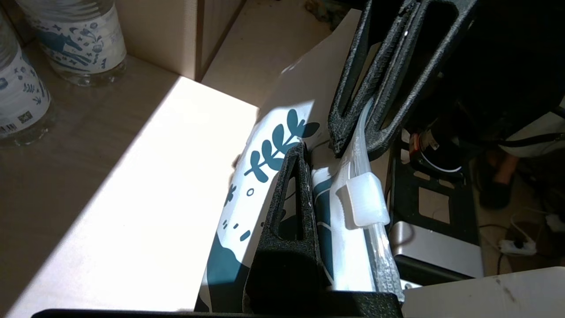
which is nearer, the spot at pixel (433, 206) or the spot at pixel (356, 130) The spot at pixel (356, 130).
which is nearer, the spot at pixel (24, 217) or the spot at pixel (173, 79) The spot at pixel (24, 217).
which is nearer, the spot at pixel (194, 262) or the spot at pixel (193, 88) The spot at pixel (194, 262).
